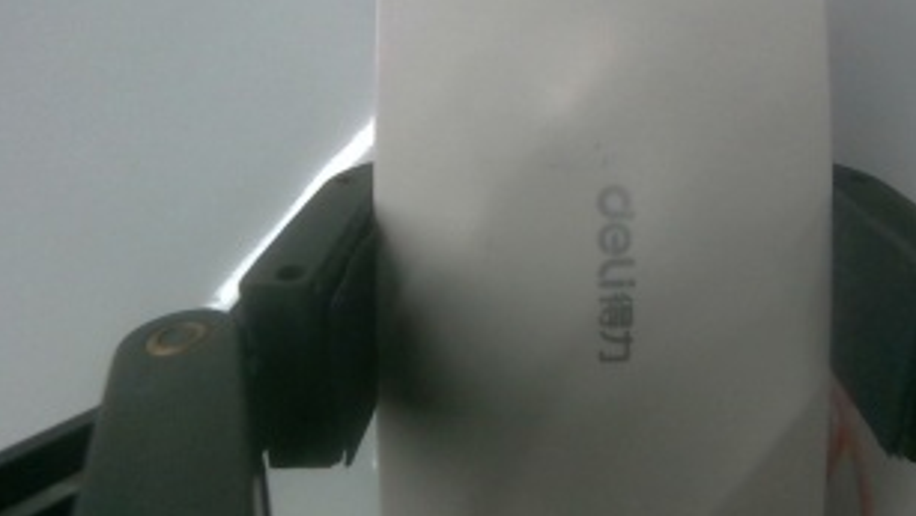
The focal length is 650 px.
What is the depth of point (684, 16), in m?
0.09
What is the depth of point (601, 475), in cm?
8.6
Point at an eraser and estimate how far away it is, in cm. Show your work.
Position in the image: (604, 105)
Endpoints: (377, 164), (830, 164)
Apparent size = 830 - 377 = 453 px
True size ≈ 6.1 cm
Depth = focal length * true size / apparent size = 650 * 6.1 / 453 = 8.8 cm
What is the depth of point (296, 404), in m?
0.07
